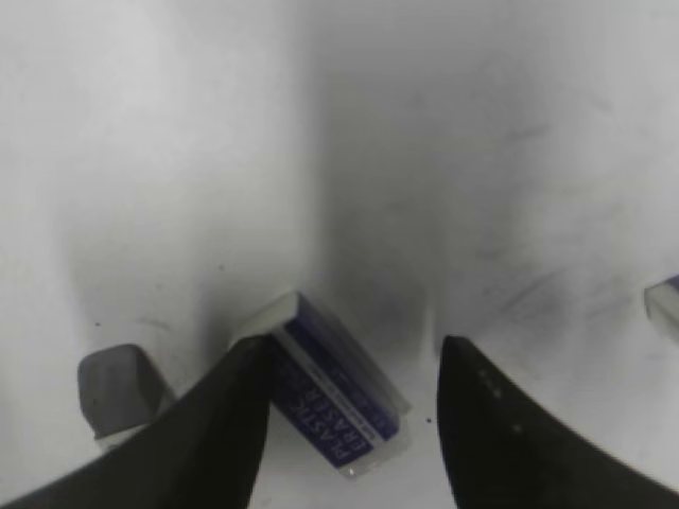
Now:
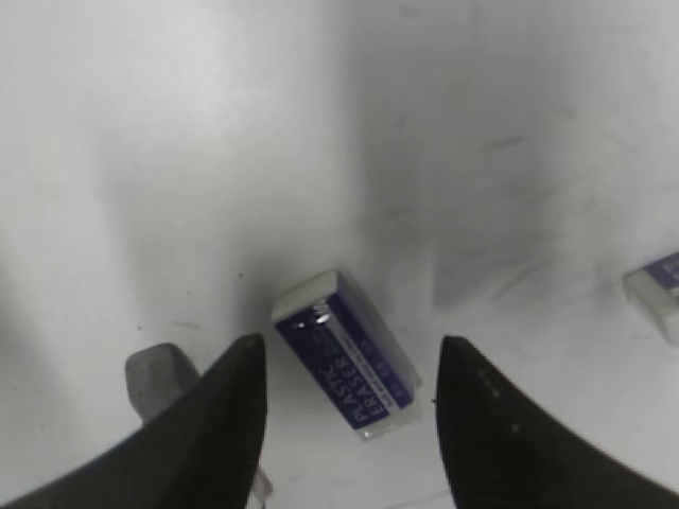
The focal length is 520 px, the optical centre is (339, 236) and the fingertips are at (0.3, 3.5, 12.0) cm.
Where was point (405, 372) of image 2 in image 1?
[388, 399]
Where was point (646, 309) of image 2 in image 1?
[668, 323]
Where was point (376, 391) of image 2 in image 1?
[355, 424]
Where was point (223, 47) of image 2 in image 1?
out of view
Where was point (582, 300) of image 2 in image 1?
[599, 318]
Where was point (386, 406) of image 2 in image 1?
[369, 440]
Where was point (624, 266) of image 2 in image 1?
[645, 279]
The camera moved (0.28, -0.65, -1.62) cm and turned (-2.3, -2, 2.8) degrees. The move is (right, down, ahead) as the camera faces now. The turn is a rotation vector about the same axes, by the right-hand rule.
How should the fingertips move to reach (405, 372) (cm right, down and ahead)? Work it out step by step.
Match in image 1: (388, 399)
Lens distortion: small
With the camera's turn undone = (388, 399) rotated by (2.3, 2, -2.8) degrees = (413, 374)
Parallax in x = 413 - 405 = 8 px, too small to triangulate
Depth by eye: about 15.7 cm
Right of the camera = (x - centre x) * depth / focal length = (405 - 339) * 15.7 / 520 = 2.0 cm
Down from the camera = (y - centre y) * depth / focal length = (372 - 236) * 15.7 / 520 = 4.1 cm
Offset = (right, down, depth) - fingertips = (2.0, 4.1, 15.7) - (0.3, 3.5, 12.0) = (1.7, 0.6, 3.7) cm
If I closed now, would that point be between the fingertips? no
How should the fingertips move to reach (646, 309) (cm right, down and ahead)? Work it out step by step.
Match in image 1: (668, 323)
Lens distortion: small
With the camera's turn undone = (668, 323) rotated by (2.3, 2, -2.8) degrees = (696, 287)
Parallax in x = 696 - 646 = 50 px
Pixels from centre = 696 - 339 = 357 px
Depth = (focal length * move right - pixels from centre * move ahead) / parallax = (520 * 0.28 - 357 * (-1.62)) / 50 = (145.6 - (-578.34)) / 50 = 723.94 / 50 = 14.5 cm
Right of the camera = (x - centre x) * depth / focal length = (646 - 339) * 14.5 / 520 = 8.6 cm
Down from the camera = (y - centre y) * depth / focal length = (309 - 236) * 14.5 / 520 = 2.0 cm
Offset = (right, down, depth) - fingertips = (8.6, 2.0, 14.5) - (0.3, 3.5, 12.0) = (8.3, -1.5, 2.5) cm
If I closed now, would that point be between the fingertips? no
